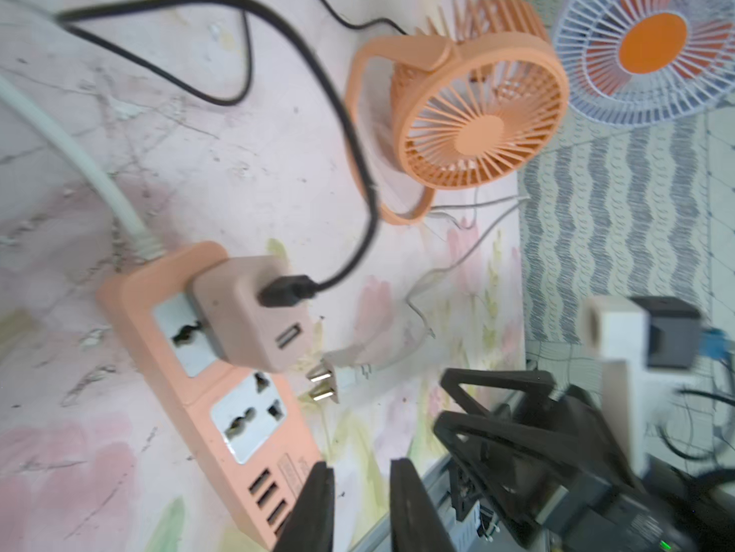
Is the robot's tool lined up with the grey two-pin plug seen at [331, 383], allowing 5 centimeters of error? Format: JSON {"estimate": false}
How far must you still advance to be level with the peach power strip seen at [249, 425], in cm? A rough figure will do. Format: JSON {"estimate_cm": 6}
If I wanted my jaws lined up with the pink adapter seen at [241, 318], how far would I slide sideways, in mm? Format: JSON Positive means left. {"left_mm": 44}
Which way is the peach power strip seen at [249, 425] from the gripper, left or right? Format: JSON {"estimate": "left"}
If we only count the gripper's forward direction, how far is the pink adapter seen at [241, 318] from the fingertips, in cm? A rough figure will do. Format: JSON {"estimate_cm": 4}
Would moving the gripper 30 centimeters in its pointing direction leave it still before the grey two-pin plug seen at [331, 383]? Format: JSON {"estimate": false}
